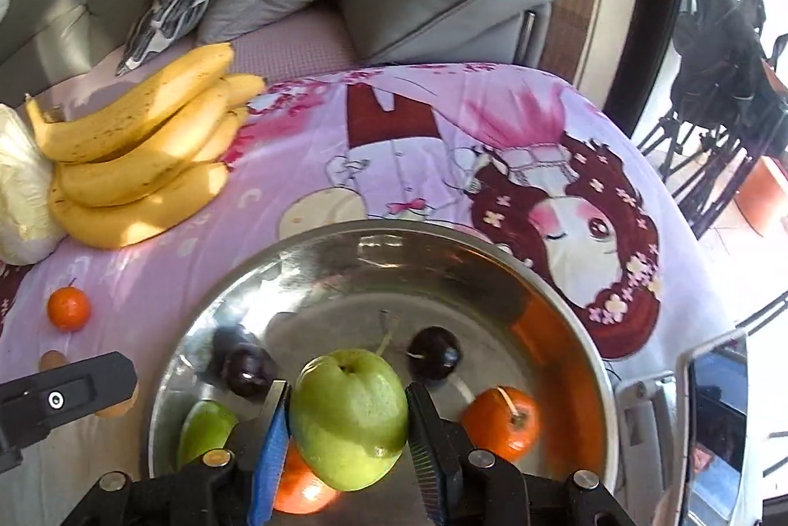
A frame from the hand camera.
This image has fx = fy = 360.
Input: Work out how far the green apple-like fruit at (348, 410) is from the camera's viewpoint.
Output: Somewhere near 9.8 centimetres.
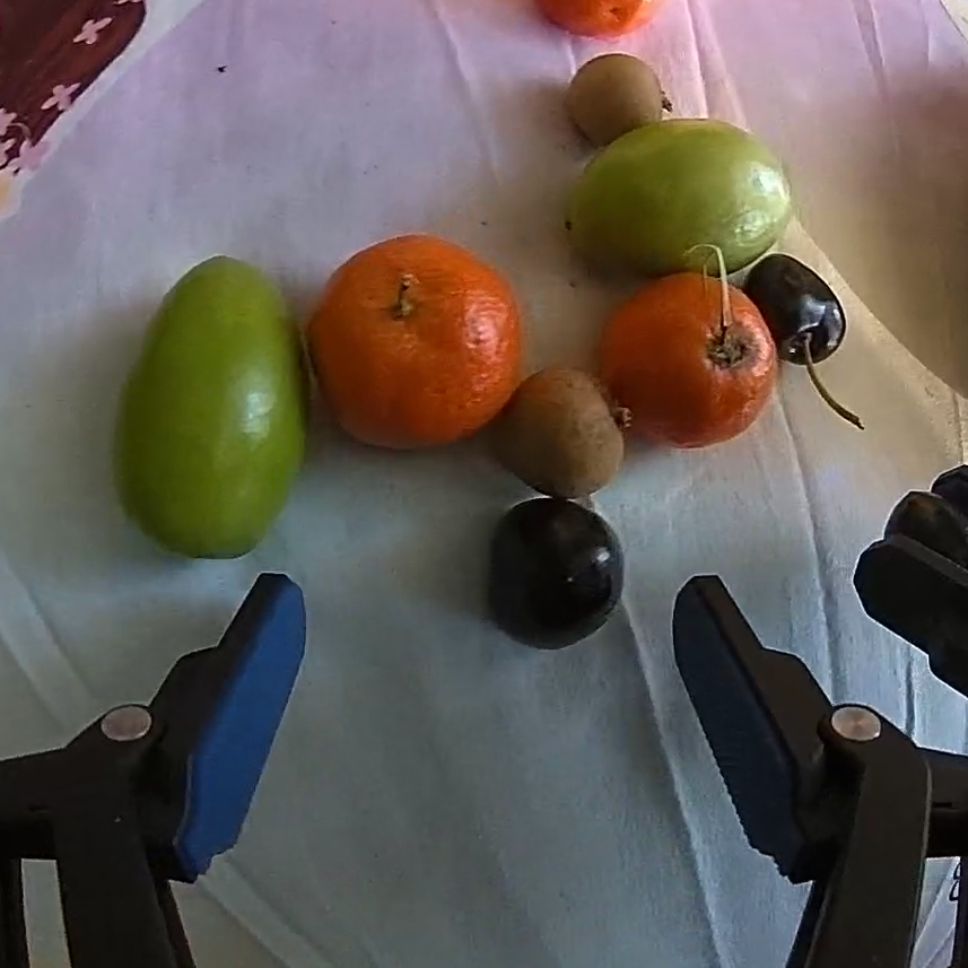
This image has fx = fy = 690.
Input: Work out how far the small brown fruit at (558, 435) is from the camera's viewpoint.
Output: Somewhere near 12.8 centimetres.
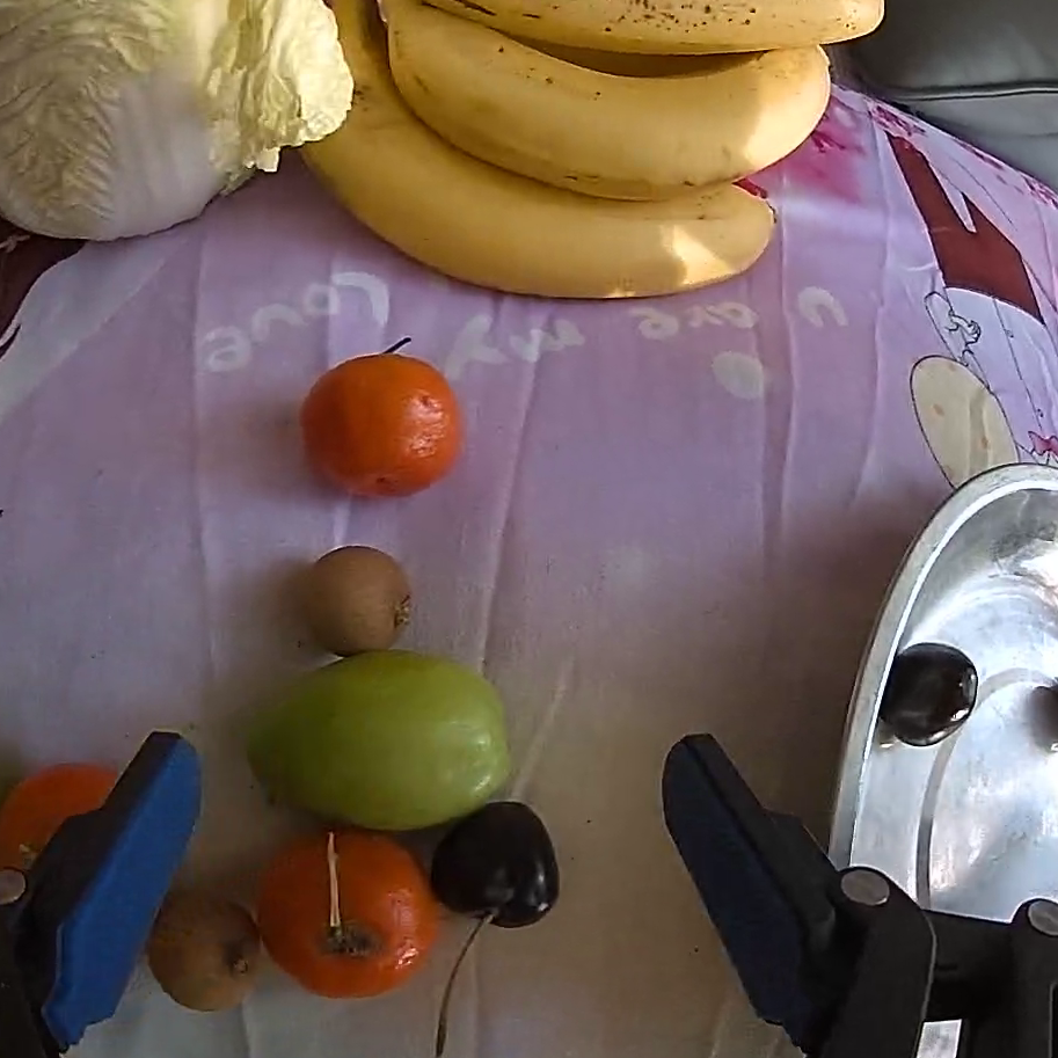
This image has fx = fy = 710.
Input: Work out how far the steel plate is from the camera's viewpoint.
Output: Somewhere near 16.3 centimetres.
